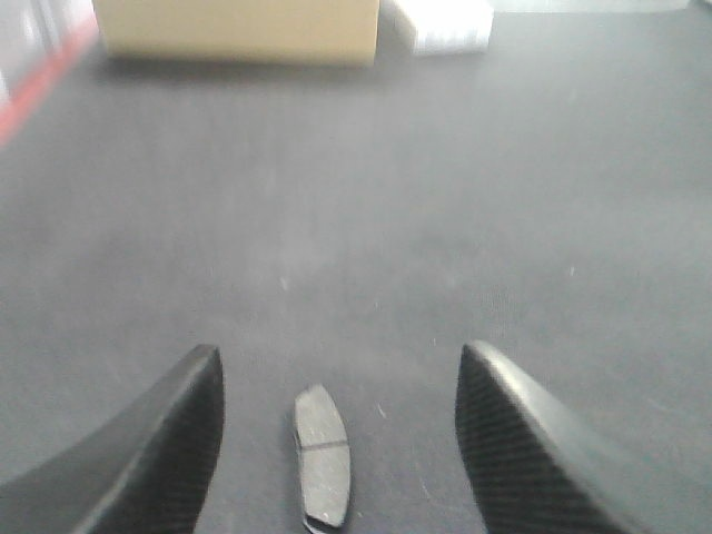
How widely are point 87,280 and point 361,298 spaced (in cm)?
25.1

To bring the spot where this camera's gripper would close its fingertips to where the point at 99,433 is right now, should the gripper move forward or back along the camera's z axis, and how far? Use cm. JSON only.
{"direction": "back", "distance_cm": 3.9}

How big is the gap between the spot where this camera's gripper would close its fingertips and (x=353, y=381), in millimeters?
315

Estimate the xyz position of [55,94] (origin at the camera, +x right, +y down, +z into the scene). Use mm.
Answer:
(-428, -221, 816)

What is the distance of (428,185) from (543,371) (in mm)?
278

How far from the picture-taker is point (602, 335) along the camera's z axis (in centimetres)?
47.1

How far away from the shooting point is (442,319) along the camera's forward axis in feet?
1.574

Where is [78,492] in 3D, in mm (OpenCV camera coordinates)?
(-32, 30, 66)

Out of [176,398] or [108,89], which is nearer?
[176,398]

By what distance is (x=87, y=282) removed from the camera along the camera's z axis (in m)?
0.505

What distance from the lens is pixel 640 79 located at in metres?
0.918

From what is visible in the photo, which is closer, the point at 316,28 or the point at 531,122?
the point at 531,122

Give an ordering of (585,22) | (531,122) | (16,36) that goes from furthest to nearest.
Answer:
(585,22)
(16,36)
(531,122)

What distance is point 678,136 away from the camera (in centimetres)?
76.3

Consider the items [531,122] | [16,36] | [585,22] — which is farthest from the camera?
[585,22]

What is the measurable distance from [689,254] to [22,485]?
24.62 inches

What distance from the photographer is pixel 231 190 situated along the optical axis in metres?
0.630

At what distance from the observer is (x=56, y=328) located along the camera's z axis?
0.461m

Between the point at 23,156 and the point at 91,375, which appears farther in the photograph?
the point at 23,156

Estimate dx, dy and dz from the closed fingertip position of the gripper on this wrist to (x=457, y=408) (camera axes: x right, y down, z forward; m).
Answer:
(0.024, 0.006, 0.001)

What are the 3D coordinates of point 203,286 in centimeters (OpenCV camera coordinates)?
(-13.0, 4.0, 50.4)

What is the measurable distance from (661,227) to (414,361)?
341 mm

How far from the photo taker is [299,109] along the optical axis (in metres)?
0.801

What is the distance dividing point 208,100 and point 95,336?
0.462 m

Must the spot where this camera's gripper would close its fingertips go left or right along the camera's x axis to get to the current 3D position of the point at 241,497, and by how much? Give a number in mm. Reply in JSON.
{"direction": "left", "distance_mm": 66}

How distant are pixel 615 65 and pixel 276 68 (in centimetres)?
58.7

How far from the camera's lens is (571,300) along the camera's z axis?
503 millimetres
